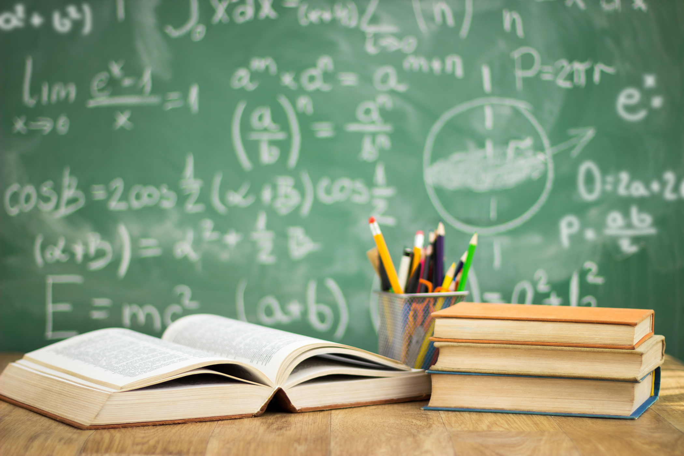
Could you work out the distance between the blue-spined book at (x=531, y=396) and the closed book at (x=544, y=394)? Give it in centimeters.
1 centimeter
Quick one: depth of the tan hardcover book at (x=551, y=360)? Give it in centimeters.
70 centimeters
the depth at the orange hardcover book at (x=543, y=325)? Give it in centimeters.
70 centimeters
Tell me the distance from the camera to the blue-spined book at (x=531, y=396). Give it in centimeters.
71 centimeters
From this vantage point, how far off is the closed book at (x=544, y=394)? Give it in centimeters.
71 centimeters
From the tan hardcover book at (x=551, y=360), how far is the orange hardcover book at (x=543, y=325)? Give it in centimeters.
3 centimeters
So how far away from us is point (x=395, y=376) in this picture? Give it in centimeters.
77 centimeters
How far is point (x=602, y=384) from me, looking through this camera? Give it in centimeters.
69 centimeters
